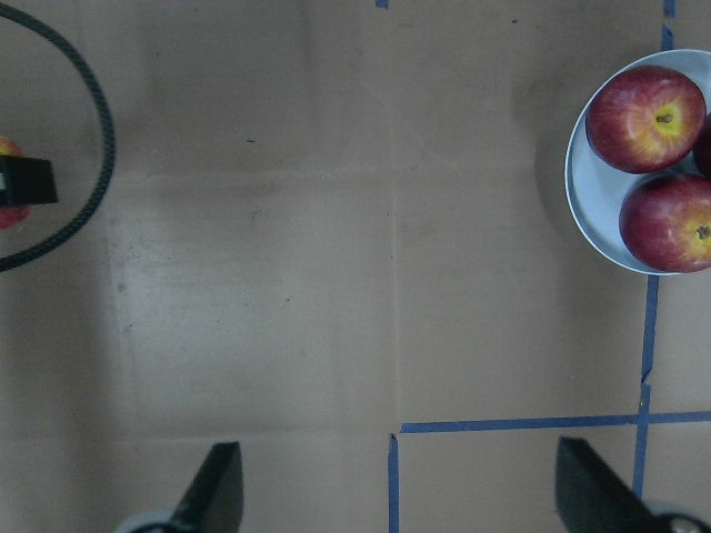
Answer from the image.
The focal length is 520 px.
**Question:** How far is the plate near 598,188 from me, looking through this camera? Answer in metres.
**Answer:** about 0.437 m

**Question:** Looking at this wrist-camera photo, should the end effector go up or down to be pointed right at the apple near 646,119?
**Answer:** up

**Question:** Quick one: in the hand's frame, is the plate up or down from the tool line, and how far? Answer in metres.
**Answer:** up: 0.093 m

**Question:** Say whether the arm needs to shift left or right to align with the apple near 646,119.
**Answer:** right

